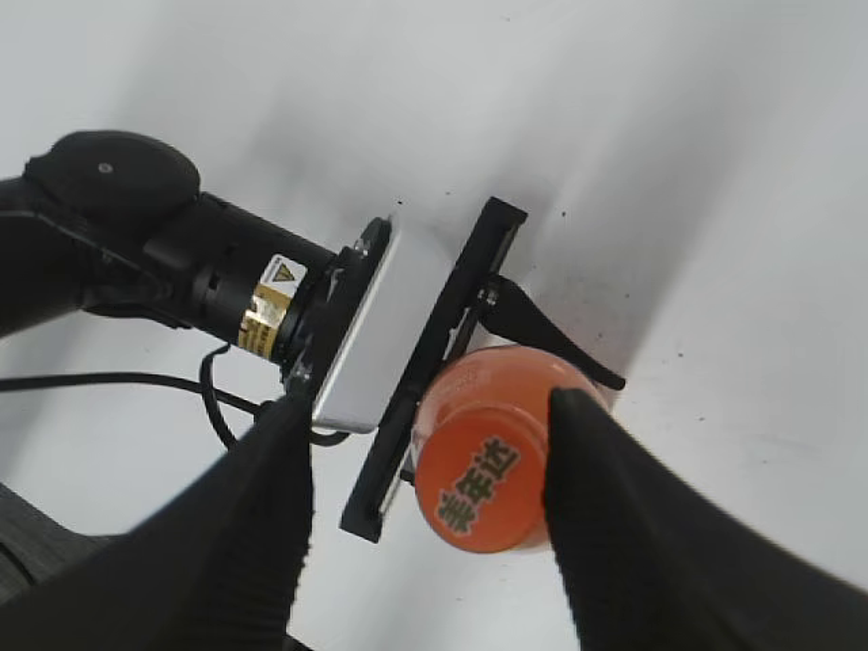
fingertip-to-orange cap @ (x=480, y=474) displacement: Right by 0.011 m, down by 0.017 m and forward by 0.011 m.
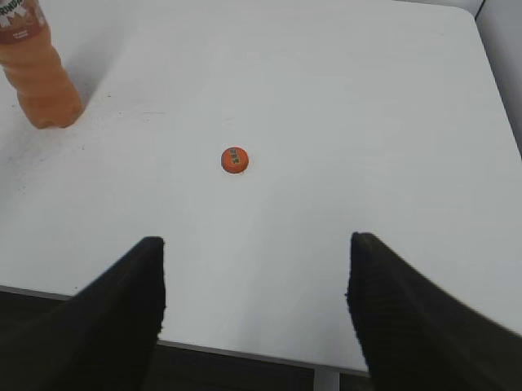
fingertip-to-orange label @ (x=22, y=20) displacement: Left by 0.205 m, up by 0.055 m and forward by 0.293 m.
